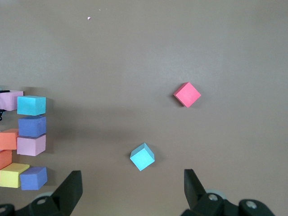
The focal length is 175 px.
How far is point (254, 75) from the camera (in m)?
0.602
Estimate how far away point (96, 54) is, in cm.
60.1
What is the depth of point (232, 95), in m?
0.612
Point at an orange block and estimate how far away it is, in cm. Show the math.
Pixel: (8, 140)
Opposite edges: (9, 129), (9, 149)
Apparent size = 149 - 129 = 20 px
Real size ≈ 6.6 cm
Depth = focal length · real size / apparent size = 175 · 6.6 / 20 = 57.8 cm
